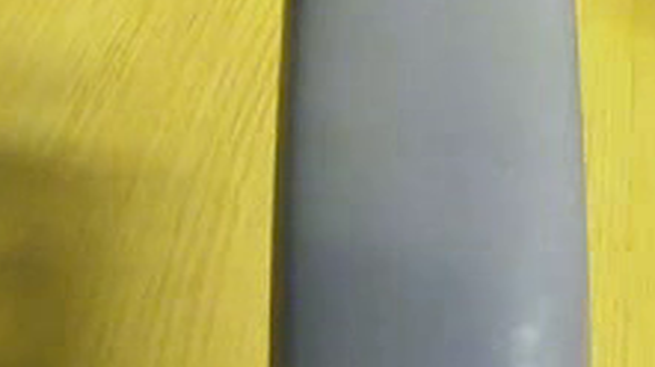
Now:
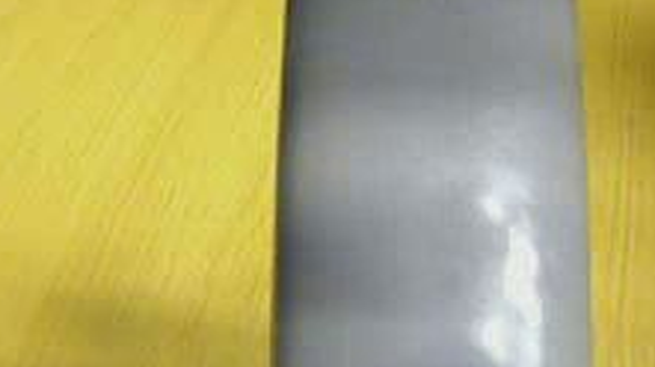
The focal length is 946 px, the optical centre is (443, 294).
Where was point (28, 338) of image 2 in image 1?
out of view
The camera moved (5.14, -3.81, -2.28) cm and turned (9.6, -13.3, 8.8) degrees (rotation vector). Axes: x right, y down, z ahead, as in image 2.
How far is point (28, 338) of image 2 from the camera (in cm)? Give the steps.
Match in image 1: out of view, so can't triangulate
Depth by eye ≈ 37.2 cm
